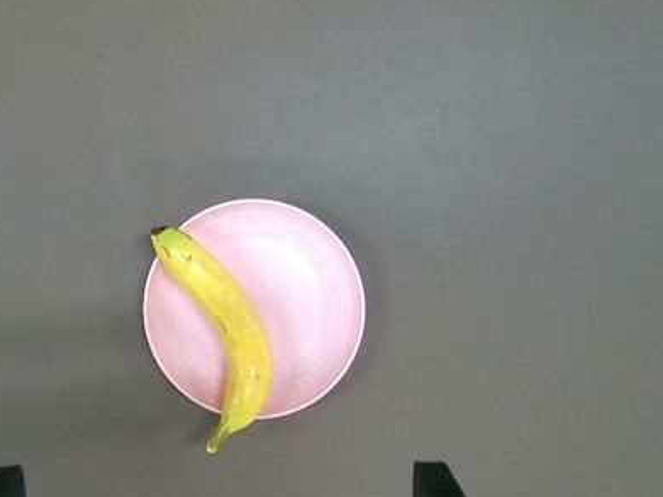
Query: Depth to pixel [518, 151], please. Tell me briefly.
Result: The camera is 24.1 inches from pixel [518, 151].
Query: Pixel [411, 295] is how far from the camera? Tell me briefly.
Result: Maybe 24.1 inches.
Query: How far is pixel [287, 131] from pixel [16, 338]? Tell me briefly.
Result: Somewhere around 12.5 inches.
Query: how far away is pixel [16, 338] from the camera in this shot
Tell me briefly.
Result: Roughly 23.1 inches from the viewpoint.
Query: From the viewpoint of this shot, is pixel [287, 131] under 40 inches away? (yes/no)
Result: yes
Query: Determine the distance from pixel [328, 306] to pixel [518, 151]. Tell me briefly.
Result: ~8.7 inches
